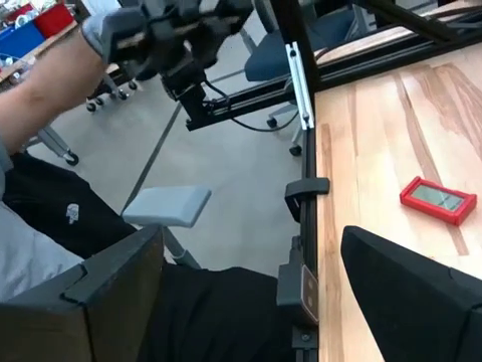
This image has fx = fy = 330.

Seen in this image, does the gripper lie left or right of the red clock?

Left.

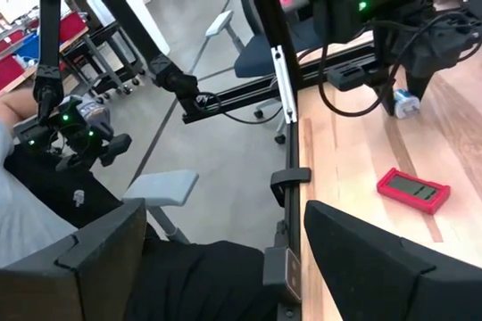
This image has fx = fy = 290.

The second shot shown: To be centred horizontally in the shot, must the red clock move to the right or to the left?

Left.

